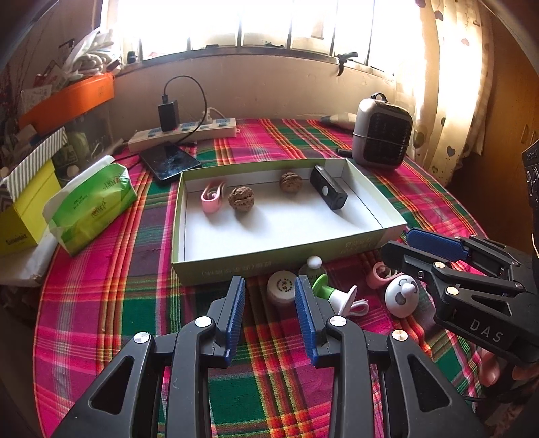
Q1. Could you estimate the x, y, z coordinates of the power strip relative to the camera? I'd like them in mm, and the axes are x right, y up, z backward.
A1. [-100, 213, -396]

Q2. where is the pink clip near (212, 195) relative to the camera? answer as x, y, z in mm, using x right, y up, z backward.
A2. [-67, 40, -237]

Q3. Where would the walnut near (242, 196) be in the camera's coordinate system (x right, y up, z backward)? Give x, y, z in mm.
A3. [-30, 36, -226]

